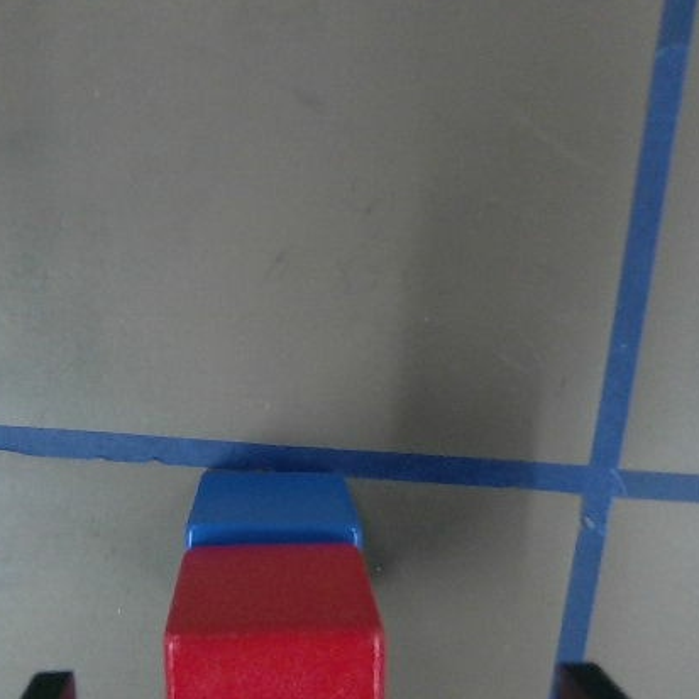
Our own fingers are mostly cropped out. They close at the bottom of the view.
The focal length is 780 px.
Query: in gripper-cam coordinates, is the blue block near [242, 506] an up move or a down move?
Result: Shift up.
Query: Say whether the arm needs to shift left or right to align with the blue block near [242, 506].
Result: Left, I think.
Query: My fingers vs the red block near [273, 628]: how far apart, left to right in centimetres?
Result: For the red block near [273, 628]: 0.7 cm to the left.
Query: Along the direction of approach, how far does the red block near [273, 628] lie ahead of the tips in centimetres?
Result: That'd be 1.6 cm.
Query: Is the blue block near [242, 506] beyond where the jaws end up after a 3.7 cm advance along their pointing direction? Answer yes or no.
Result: yes
